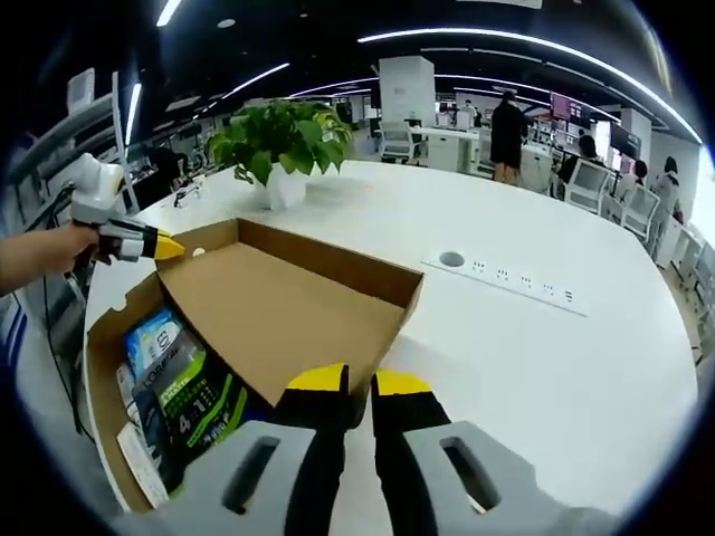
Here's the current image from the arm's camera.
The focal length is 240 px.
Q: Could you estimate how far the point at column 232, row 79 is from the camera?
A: The camera is 374.2 centimeters from the point at column 232, row 79.
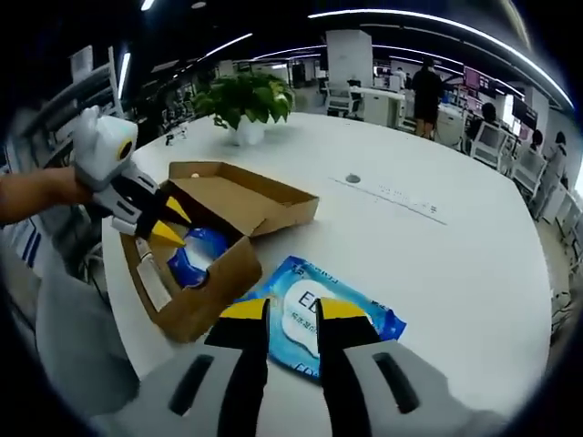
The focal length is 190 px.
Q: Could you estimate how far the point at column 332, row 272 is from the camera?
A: The camera is 27.2 centimeters from the point at column 332, row 272.
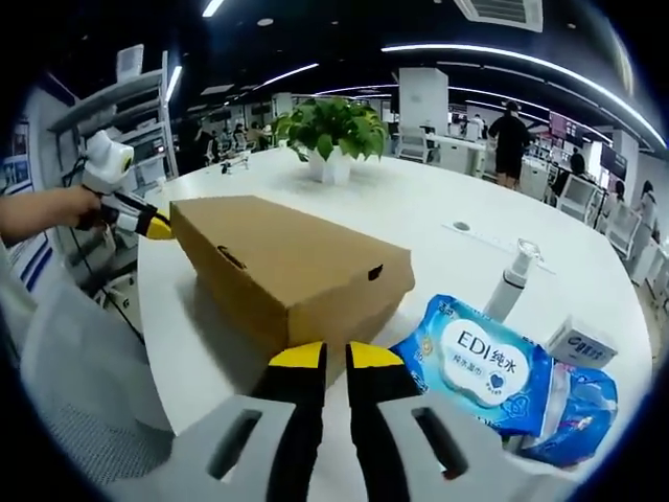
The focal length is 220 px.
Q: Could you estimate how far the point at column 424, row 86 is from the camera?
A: The camera is 398.7 centimeters from the point at column 424, row 86.
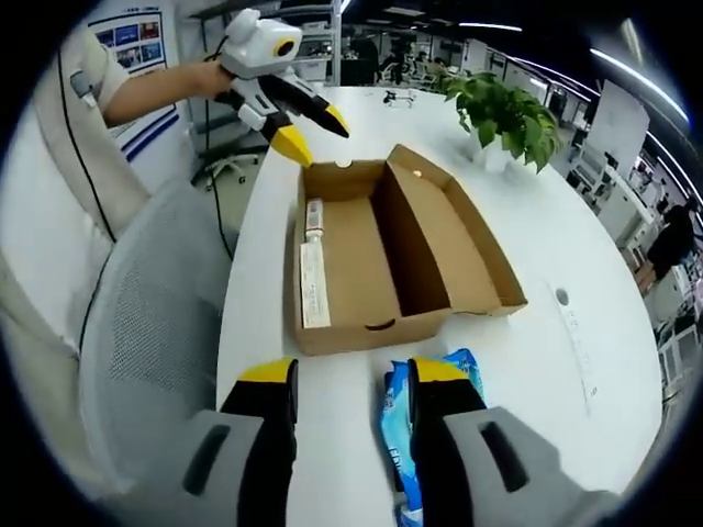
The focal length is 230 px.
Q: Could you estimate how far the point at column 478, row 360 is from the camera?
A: The camera is 25.7 centimeters from the point at column 478, row 360.
